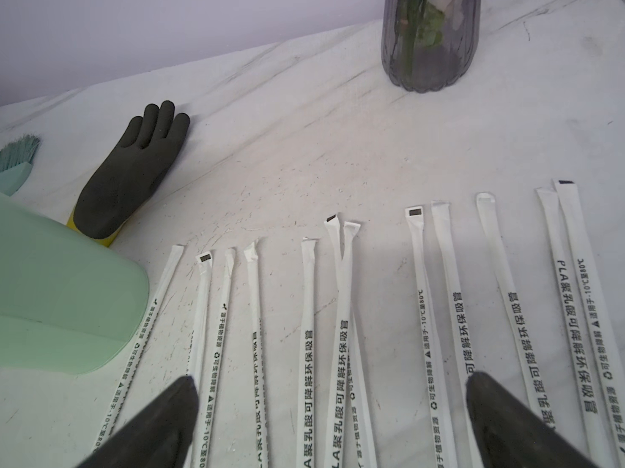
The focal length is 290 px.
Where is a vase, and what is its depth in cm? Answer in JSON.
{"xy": [431, 9], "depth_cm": 26.3}
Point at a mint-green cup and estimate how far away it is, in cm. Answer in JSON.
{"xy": [39, 301], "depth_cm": 19.4}
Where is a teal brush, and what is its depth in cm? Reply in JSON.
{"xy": [2, 169], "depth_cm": 43.3}
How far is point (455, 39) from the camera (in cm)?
27.4
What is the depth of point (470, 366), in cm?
19.2
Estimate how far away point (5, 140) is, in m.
0.491
